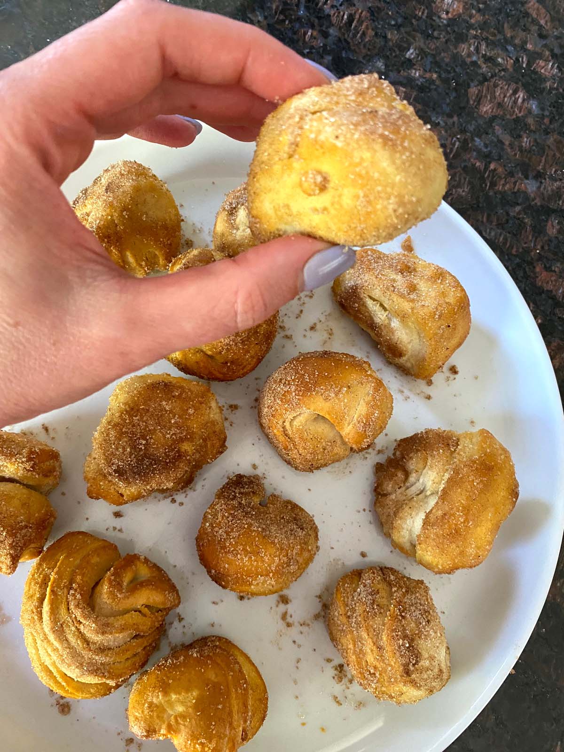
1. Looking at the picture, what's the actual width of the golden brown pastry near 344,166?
~5.0 centimetres.
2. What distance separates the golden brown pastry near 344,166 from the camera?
~17.5 centimetres.
